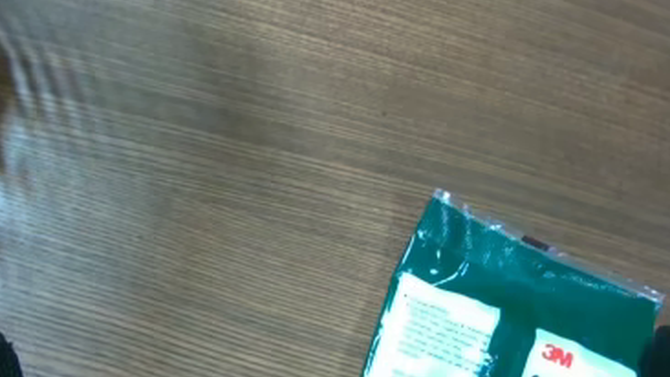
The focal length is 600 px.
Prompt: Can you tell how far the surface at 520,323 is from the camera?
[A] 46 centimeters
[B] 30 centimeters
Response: B

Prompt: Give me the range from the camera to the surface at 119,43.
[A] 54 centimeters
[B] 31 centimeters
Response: B

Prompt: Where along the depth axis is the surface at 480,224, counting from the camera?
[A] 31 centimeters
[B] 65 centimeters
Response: A

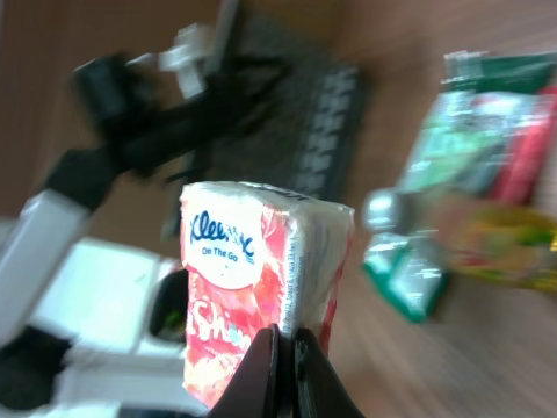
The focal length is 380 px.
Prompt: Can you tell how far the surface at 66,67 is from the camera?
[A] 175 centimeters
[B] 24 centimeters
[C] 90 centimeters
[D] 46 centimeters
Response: C

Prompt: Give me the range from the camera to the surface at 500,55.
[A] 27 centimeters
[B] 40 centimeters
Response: B

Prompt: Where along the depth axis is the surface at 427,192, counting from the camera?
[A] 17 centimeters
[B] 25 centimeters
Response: B

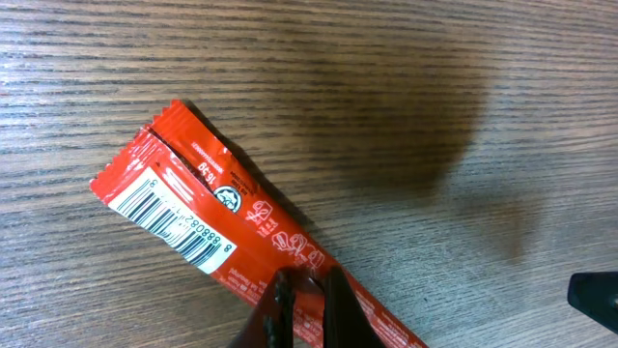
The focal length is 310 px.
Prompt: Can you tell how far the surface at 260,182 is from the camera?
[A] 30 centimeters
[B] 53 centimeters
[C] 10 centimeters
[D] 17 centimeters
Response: C

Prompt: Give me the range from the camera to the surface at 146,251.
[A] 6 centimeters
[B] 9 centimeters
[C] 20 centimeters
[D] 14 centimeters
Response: B

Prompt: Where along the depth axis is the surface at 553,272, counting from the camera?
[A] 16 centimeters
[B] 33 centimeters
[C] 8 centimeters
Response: A

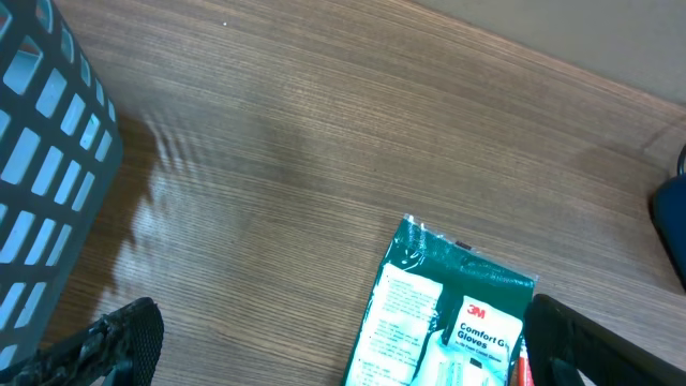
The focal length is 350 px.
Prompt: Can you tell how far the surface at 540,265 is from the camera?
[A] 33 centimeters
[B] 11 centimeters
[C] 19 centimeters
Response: A

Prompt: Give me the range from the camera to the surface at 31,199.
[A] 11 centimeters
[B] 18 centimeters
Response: B

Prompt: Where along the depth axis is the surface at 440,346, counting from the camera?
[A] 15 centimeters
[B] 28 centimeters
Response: B

